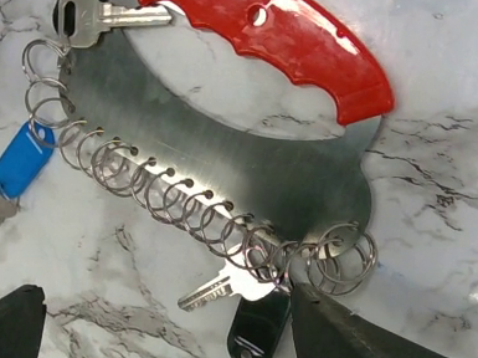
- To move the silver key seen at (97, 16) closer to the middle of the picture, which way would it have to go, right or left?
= right
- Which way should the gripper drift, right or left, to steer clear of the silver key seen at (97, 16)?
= right
